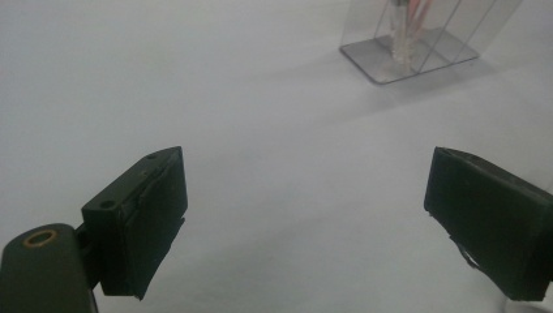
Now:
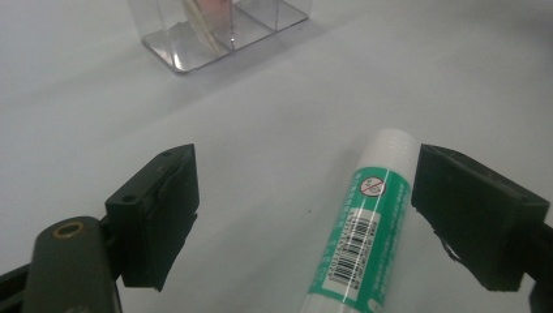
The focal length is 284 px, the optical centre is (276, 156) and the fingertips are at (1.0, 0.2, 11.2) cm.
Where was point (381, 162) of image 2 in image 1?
out of view
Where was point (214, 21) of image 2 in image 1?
[413, 44]
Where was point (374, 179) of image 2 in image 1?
out of view
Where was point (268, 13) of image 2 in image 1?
[446, 47]
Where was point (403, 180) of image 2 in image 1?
out of view
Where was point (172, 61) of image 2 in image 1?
[368, 71]
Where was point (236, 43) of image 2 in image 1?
[422, 67]
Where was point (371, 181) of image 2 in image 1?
out of view
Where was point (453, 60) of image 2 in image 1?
out of view
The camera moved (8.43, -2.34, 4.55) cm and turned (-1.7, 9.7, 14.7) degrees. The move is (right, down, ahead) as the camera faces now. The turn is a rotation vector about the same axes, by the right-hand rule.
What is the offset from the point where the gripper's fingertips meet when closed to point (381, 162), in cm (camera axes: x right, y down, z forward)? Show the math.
In image 1: out of view, so can't triangulate
Depth ≈ 12.7 cm
Right of the camera = (x − centre x) × depth ÷ focal length = (381 − 276) × 12.7 ÷ 284 = 4.7 cm
Down from the camera = (y − centre y) × depth ÷ focal length = (162 − 156) × 12.7 ÷ 284 = 0.3 cm
From the fingertips = (right, down, depth) − fingertips = (4.7, 0.3, 12.7) − (1.0, 0.2, 11.2) = (3.7, 0.1, 1.5) cm
Would the fingertips close on that exact spot? maybe
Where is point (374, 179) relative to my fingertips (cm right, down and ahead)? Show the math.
In image 1: out of view, so can't triangulate
Depth ≈ 12.0 cm
Right of the camera = (x − centre x) × depth ÷ focal length = (374 − 276) × 12.0 ÷ 284 = 4.1 cm
Down from the camera = (y − centre y) × depth ÷ focal length = (179 − 156) × 12.0 ÷ 284 = 1.0 cm
From the fingertips = (right, down, depth) − fingertips = (4.1, 1.0, 12.0) − (1.0, 0.2, 11.2) = (3.1, 0.8, 0.8) cm
Would the fingertips close on that exact spot? maybe
